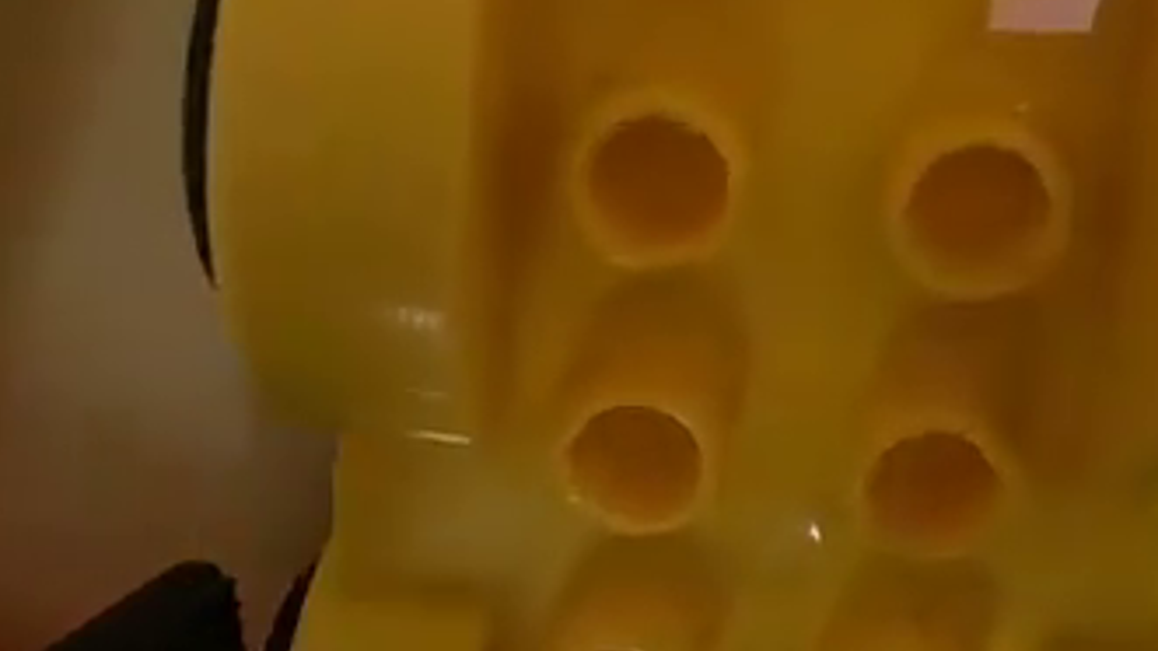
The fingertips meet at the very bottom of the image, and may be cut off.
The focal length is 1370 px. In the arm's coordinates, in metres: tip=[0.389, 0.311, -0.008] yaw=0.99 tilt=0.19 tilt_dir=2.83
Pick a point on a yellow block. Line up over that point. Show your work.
Yellow block: pixel (813, 159)
Where the gripper would land: (736, 635)
Error right in the image ≈ 0.004 m
Error up in the image ≈ 0.039 m
Image right, in the arm's axes = (cos(yaw), sin(yaw)) = (cos(0.99), sin(0.99)) = (0.549, 0.836)
Image up, in the arm's axes = (-sin(yaw), cos(yaw)) = (-0.836, 0.549)
Move = error right · image right + error up · image up = 0.004 · (0.549, 0.836) + 0.039 · (-0.836, 0.549) = (-0.030, 0.025) m
Goal = tip + move = (0.389, 0.311) + (-0.030, 0.025) = (0.359, 0.336) m
Length of the move = √((-0.030)² + 0.025²) = 0.039 m
Lined up before the move (within 0.02 m)? 0.039 ≥ 0.02, so no
